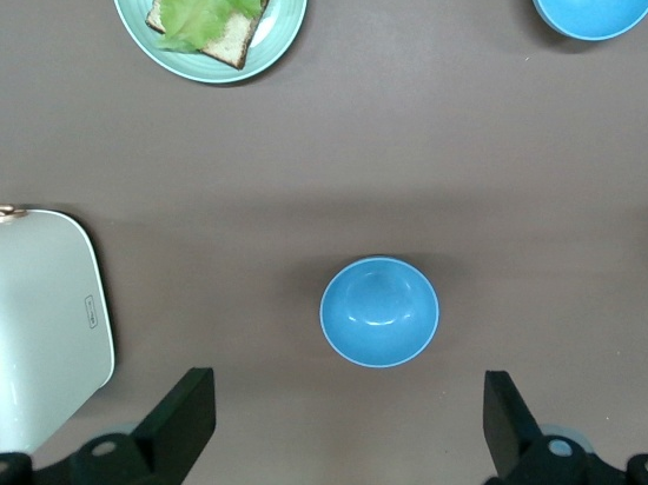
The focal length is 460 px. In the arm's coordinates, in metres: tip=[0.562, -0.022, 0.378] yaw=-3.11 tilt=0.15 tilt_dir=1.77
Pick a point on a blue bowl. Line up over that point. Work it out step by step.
Blue bowl: pixel (381, 309)
Where the gripper would land: (363, 184)
Offset right in the image ≈ 0.017 m
Offset up in the image ≈ -0.154 m
Image right, in the arm's axes = (cos(yaw), sin(yaw)) = (cos(-3.11), sin(-3.11)) = (-1.000, -0.032)
Image up, in the arm's axes = (-sin(yaw), cos(yaw)) = (0.032, -1.000)
Move = offset right · image right + offset up · image up = 0.017 · (-1.000, -0.032) + (-0.154) · (0.032, -1.000) = (-0.022, 0.153) m
New position = tip + move = (0.562, -0.022) + (-0.022, 0.153) = (0.540, 0.131) m
Distance to move = √((-0.022)² + 0.153²) = 0.155 m
Lined up before the move (within 0.02 m)? 0.155 ≥ 0.02, so no
